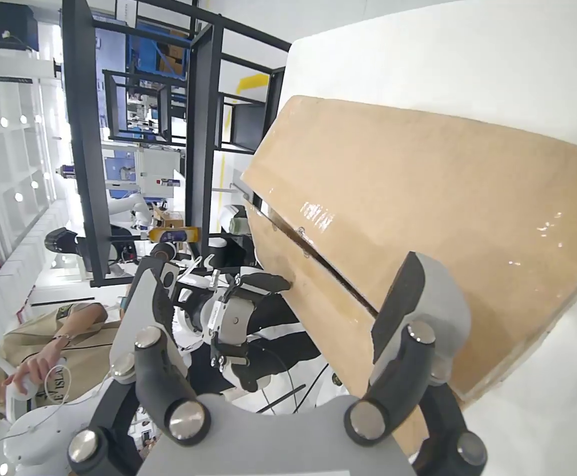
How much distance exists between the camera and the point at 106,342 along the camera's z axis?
2.439 ft

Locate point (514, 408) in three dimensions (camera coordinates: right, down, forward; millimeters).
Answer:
(250, 189, 243)

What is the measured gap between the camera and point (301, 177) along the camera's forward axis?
233 millimetres

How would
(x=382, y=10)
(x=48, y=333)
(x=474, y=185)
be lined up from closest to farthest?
(x=474, y=185), (x=48, y=333), (x=382, y=10)

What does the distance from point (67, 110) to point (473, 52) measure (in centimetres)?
81.0

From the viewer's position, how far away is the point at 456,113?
0.290m

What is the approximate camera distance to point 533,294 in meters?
0.100

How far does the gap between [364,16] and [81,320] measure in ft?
5.575

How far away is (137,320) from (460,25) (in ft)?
1.416

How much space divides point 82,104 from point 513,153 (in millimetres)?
856

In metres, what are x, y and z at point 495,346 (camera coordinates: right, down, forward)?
(0.094, 0.050, 0.105)

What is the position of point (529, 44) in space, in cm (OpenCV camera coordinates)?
(24.2, -19.5, 21.9)

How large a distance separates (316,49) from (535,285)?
0.590m

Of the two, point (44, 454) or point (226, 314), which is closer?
point (226, 314)

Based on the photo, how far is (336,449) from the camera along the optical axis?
56 mm

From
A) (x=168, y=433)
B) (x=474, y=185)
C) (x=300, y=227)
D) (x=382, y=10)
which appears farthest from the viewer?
(x=382, y=10)

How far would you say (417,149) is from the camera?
0.538ft

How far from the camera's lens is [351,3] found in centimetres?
117.6

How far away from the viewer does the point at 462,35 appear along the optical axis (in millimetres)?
274

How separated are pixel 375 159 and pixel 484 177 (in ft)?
0.251

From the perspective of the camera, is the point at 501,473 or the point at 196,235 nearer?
the point at 501,473

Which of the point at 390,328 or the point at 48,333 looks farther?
the point at 48,333

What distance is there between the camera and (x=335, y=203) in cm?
20.7
